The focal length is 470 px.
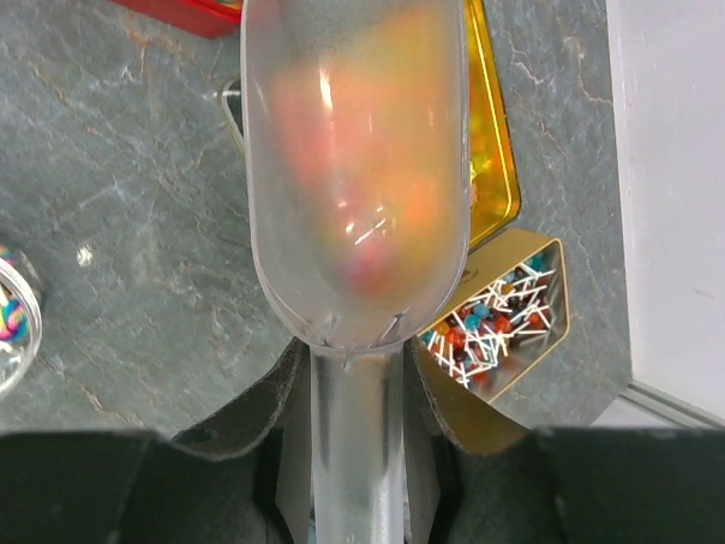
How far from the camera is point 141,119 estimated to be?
0.260 m

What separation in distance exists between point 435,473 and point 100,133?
0.262 m

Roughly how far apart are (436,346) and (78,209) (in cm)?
29.0

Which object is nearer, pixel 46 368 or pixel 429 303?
pixel 429 303

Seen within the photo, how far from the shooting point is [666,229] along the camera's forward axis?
531 mm

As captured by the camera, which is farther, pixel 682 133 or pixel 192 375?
pixel 682 133

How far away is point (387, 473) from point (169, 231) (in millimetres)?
215

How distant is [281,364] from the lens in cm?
11.3

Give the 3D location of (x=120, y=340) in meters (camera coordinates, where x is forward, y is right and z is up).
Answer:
(0.285, -0.148, -0.042)

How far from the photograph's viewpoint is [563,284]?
43.7cm

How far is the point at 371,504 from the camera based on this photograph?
12.8 centimetres

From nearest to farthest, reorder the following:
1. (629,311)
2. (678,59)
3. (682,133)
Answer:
(678,59) < (682,133) < (629,311)

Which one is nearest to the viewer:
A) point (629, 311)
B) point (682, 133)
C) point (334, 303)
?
point (334, 303)

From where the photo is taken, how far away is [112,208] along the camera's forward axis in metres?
0.264

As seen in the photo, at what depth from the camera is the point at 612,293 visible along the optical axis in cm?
58.9

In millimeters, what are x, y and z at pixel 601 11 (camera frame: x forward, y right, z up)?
(439, 226, 246)

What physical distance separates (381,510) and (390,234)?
0.076 meters

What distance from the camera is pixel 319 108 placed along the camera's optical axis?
119 millimetres

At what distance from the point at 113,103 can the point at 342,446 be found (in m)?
0.227

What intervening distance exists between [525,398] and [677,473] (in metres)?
0.555

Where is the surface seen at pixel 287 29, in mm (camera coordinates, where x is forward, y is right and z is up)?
(117, -19, 60)

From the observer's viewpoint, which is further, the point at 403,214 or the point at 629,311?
the point at 629,311

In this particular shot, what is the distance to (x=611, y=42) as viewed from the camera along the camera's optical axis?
457 mm
